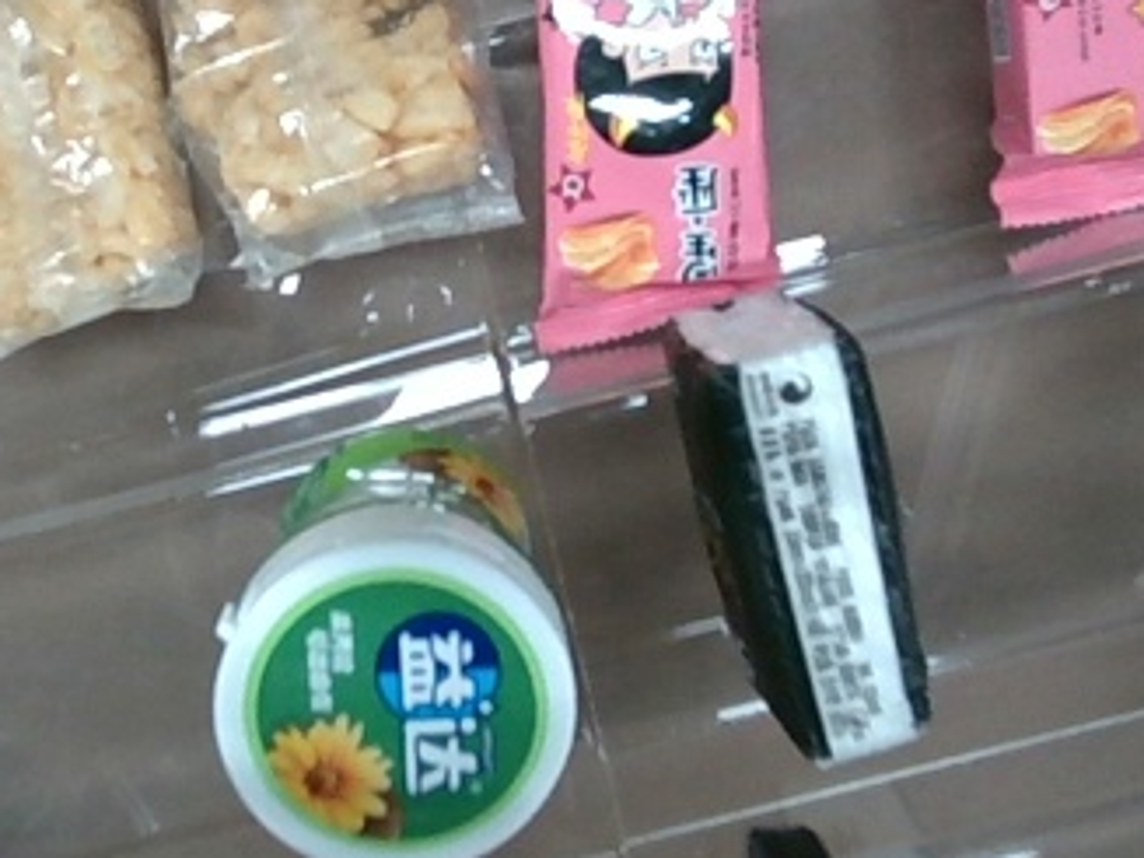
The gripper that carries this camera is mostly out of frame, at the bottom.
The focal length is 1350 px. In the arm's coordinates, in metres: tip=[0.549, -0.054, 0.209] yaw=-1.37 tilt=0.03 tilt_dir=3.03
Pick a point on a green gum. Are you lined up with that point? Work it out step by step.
Green gum: at (390, 667)
Where the gripper would land: (388, 687)
Gap right in the picture ≈ 0.001 m
Gap up in the picture ≈ 0.003 m
Picture right, in the arm's axes = (cos(yaw), sin(yaw)) = (cos(-1.37), sin(-1.37)) = (0.199, -0.980)
Picture up, in the arm's axes = (-sin(yaw), cos(yaw)) = (0.980, 0.199)
Move = gap right × picture right + gap up × picture up = 0.001 × (0.199, -0.980) + 0.003 × (0.980, 0.199) = (0.003, 0.000) m
Target = tip + move = (0.549, -0.054) + (0.003, 0.000) = (0.552, -0.054) m
Distance to move = √(0.003² + 0.000²) = 0.003 m
Lined up (within 0.02 m)? 0.003 < 0.02, so yes
